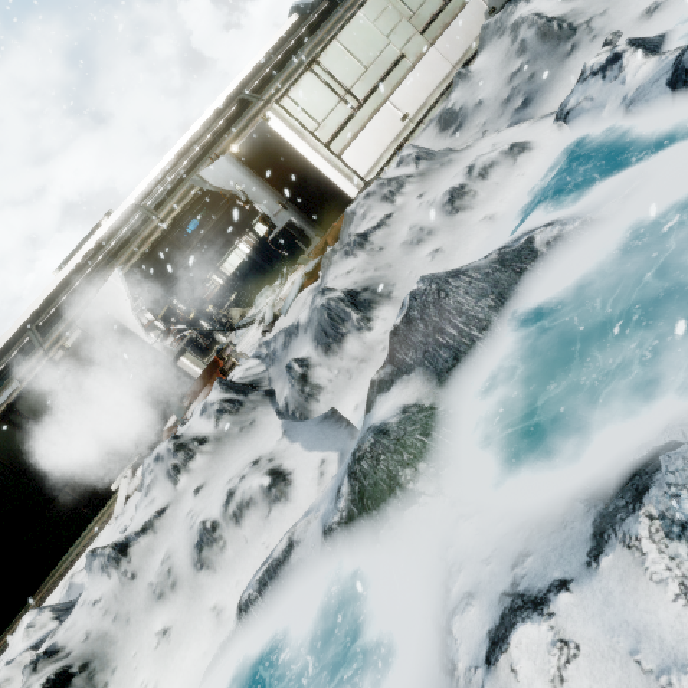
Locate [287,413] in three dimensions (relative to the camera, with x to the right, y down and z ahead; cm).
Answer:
(-69, 81, 561)

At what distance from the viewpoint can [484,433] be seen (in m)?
3.25

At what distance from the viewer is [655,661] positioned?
1493mm

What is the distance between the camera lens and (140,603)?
16.5 ft

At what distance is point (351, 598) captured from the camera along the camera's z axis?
11.0 ft

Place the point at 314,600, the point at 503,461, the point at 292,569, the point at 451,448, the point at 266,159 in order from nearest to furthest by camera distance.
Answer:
the point at 503,461, the point at 451,448, the point at 314,600, the point at 292,569, the point at 266,159

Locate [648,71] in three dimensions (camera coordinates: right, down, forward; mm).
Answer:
(2904, -2613, 4213)

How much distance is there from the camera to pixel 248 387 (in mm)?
6557

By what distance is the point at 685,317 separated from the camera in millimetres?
2652

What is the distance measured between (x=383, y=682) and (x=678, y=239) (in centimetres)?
323

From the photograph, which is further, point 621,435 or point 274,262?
point 274,262

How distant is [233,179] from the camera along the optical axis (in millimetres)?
9265

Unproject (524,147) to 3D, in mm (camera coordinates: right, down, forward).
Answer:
(2239, -2454, 5547)

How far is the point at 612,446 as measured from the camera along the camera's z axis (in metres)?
2.40

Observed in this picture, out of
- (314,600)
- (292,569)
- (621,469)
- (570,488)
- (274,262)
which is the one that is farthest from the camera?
(274,262)

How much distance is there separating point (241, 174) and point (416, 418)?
7694mm

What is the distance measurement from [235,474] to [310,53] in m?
9.52

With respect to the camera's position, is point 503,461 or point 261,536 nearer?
point 503,461

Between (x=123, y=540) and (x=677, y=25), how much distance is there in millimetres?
8506

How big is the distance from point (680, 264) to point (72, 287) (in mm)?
12065

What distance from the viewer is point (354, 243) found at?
21.1 feet

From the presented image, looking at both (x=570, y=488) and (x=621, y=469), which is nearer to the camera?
(x=621, y=469)

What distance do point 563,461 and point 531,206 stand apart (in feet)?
12.2
